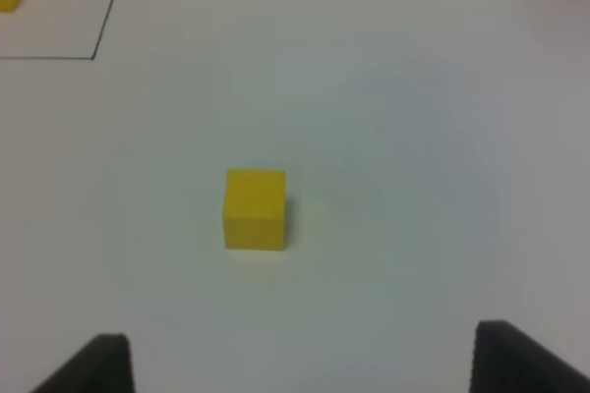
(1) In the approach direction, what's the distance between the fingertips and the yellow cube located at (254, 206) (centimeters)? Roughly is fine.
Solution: 25 cm.
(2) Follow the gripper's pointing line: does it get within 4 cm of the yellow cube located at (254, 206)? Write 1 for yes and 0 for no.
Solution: 0
